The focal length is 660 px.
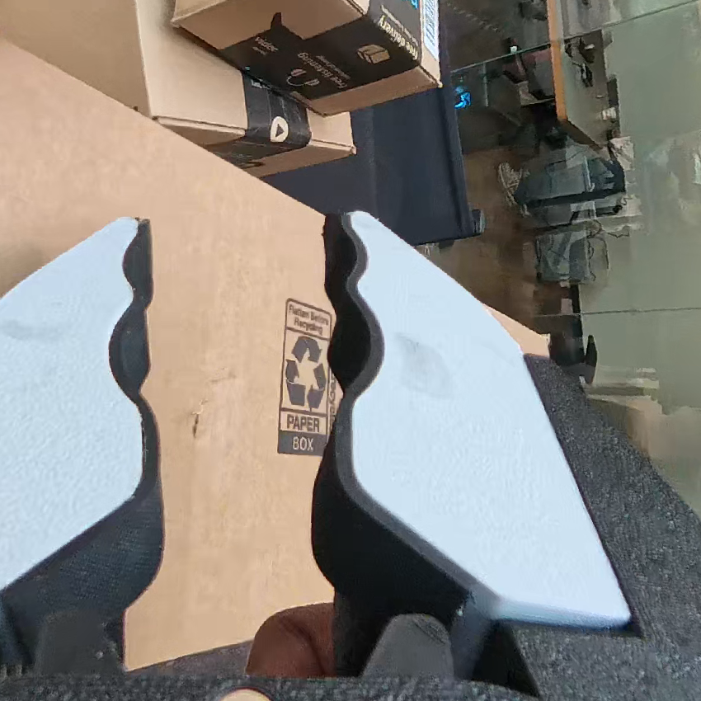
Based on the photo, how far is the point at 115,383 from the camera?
0.08m

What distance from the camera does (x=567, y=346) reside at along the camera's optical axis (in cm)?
259.5

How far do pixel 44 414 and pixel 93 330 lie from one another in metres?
0.02

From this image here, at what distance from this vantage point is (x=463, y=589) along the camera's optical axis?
0.07 meters

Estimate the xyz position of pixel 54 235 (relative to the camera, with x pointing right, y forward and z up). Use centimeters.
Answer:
(-7.1, 14.5, 2.8)

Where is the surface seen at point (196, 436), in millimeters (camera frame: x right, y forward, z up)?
(-45, 185, -23)

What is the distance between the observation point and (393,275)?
110 mm

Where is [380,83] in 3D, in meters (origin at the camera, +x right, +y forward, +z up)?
(0.015, 0.415, 0.173)

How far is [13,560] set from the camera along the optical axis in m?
0.06

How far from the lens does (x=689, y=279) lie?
7.259 ft

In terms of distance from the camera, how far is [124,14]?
0.33 metres

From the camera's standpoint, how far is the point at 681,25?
85.83 inches

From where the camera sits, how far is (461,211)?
0.94 meters
